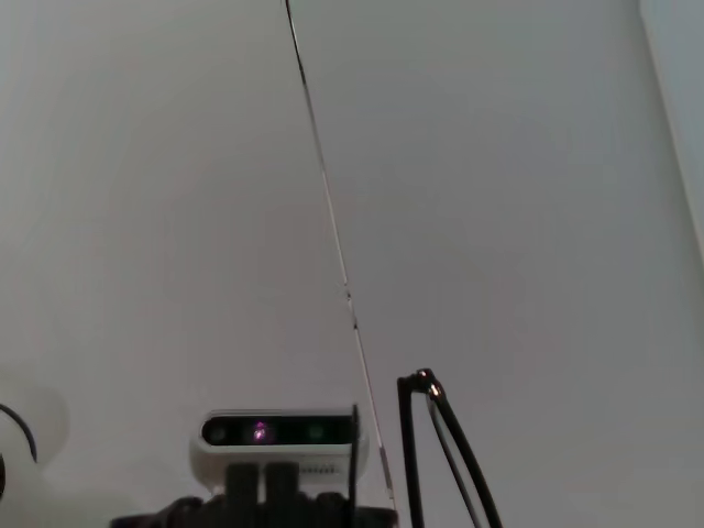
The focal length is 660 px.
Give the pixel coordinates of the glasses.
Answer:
[406,441]

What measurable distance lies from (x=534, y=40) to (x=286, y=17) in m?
0.30

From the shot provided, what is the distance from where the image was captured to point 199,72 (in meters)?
0.79

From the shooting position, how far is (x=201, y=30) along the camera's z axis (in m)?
0.80

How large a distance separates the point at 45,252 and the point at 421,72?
48.5 centimetres

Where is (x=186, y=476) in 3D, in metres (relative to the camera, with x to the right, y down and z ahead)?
(-0.191, 0.234, 0.742)

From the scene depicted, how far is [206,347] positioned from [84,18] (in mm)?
409

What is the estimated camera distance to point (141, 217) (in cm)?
76.8

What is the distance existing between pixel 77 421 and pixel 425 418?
388 millimetres

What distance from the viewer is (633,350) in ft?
2.62

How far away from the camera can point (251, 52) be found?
0.80 metres

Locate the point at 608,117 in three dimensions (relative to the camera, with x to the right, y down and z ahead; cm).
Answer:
(30.5, -18.2, 82.2)

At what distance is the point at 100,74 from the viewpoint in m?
0.78

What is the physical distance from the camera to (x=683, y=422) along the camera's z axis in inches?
31.12

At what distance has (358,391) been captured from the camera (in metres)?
0.77
